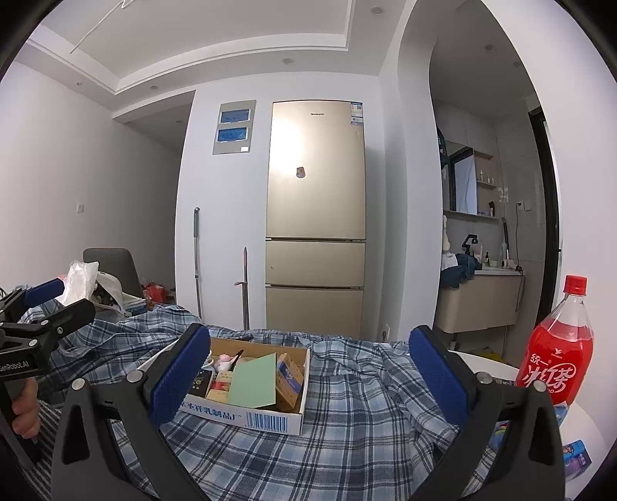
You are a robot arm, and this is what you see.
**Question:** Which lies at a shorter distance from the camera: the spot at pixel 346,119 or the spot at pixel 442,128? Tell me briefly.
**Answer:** The spot at pixel 346,119 is in front.

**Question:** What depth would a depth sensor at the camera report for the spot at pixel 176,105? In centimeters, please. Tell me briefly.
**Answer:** It's about 191 centimeters away.

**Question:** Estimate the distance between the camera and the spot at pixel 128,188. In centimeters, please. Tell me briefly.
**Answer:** Estimated at 233 centimeters.

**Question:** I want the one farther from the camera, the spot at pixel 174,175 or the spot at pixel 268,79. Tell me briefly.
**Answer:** The spot at pixel 174,175 is farther.

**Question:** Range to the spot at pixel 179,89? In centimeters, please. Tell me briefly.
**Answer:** I'd say 169 centimeters.

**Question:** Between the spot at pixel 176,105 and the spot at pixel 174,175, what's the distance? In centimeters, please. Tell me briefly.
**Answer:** roughly 156 centimeters

